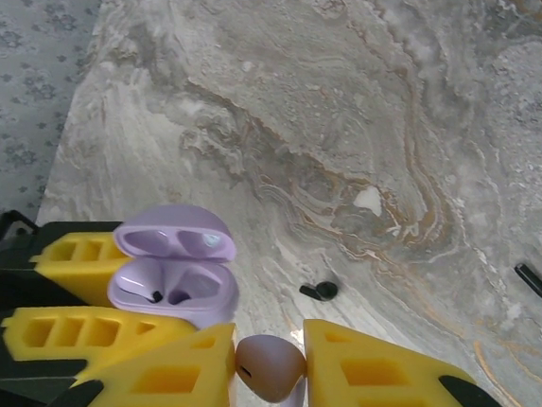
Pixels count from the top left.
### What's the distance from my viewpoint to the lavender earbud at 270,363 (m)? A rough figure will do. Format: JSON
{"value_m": 0.09}

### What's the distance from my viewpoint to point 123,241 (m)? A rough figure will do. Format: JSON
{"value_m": 0.14}

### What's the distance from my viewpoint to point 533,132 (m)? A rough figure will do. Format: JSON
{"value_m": 0.20}

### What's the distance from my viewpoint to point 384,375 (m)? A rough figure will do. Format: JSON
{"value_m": 0.07}

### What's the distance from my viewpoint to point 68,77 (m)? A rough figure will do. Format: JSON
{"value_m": 0.61}

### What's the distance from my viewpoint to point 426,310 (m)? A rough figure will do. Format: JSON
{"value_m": 0.23}

